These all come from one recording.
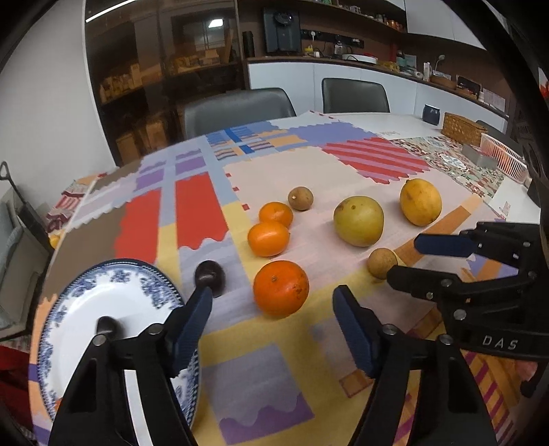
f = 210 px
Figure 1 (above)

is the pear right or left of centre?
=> right
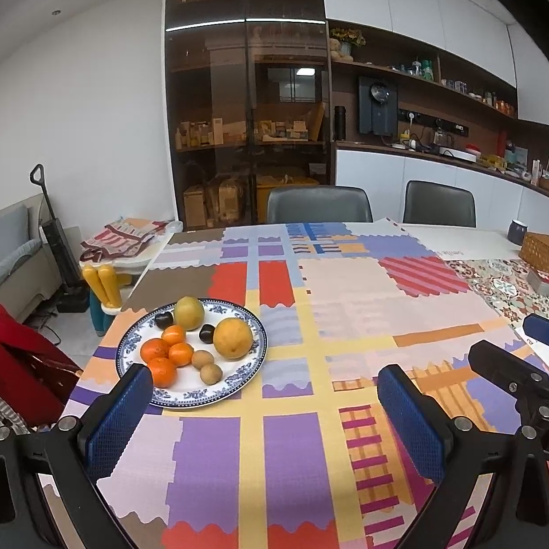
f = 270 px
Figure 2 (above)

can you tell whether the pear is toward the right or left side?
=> left
